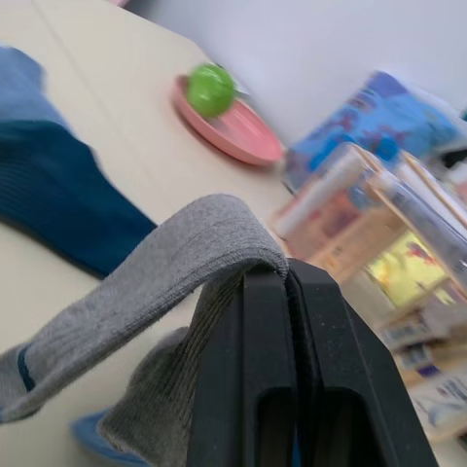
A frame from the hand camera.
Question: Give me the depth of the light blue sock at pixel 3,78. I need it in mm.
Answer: Somewhere near 302 mm.

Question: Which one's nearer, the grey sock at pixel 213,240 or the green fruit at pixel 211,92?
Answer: The grey sock, it seems.

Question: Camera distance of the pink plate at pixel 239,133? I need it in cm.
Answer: Estimated at 60.9 cm.

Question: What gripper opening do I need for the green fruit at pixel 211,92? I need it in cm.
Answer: 6.7 cm wide.

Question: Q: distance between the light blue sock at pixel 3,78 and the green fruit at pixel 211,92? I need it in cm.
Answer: 27.2 cm

